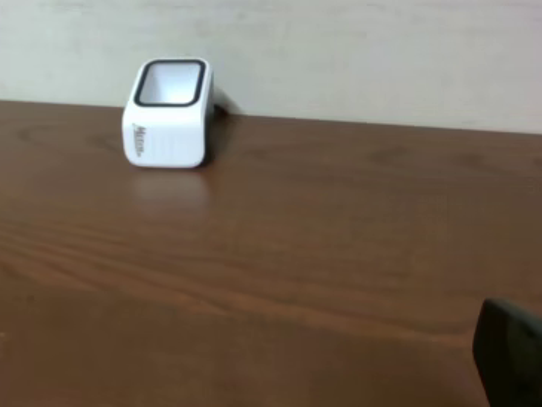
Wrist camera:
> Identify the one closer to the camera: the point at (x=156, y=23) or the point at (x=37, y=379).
The point at (x=37, y=379) sits closer.
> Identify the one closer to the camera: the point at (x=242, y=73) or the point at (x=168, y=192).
The point at (x=168, y=192) sits closer.
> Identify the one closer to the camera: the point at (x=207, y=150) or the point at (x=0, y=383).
The point at (x=0, y=383) sits closer.
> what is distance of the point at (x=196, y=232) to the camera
It's 16 inches away.
